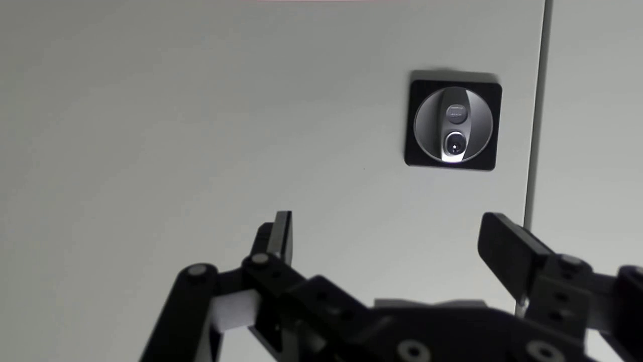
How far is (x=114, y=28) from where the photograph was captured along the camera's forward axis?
374 mm

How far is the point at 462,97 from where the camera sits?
0.330 meters

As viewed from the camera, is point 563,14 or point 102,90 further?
point 102,90

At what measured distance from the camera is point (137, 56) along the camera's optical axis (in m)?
0.372

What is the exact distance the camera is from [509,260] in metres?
0.136

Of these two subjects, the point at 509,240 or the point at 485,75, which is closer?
the point at 509,240

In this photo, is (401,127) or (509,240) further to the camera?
(401,127)

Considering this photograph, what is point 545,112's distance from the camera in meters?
0.332

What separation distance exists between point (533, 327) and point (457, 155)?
0.908ft

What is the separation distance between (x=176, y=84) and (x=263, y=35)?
107 mm

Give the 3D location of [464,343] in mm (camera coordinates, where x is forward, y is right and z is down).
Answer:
(76, 33, 36)

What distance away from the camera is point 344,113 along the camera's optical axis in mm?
352

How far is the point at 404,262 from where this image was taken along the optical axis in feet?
1.151

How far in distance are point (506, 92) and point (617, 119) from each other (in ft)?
0.343

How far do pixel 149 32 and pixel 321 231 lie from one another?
0.922 feet

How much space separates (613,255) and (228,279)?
385 mm

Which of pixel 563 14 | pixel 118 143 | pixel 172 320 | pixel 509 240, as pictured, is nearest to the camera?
pixel 172 320

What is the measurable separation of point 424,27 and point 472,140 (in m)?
0.121

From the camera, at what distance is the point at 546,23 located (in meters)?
0.329

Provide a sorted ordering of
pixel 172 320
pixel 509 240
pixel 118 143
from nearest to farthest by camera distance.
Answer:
pixel 172 320 → pixel 509 240 → pixel 118 143

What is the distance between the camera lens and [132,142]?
37.6 cm

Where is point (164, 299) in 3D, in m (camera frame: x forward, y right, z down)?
(0.379, -0.168, 0.132)

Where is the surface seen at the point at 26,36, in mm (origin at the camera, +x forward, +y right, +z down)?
(386, -325, -162)
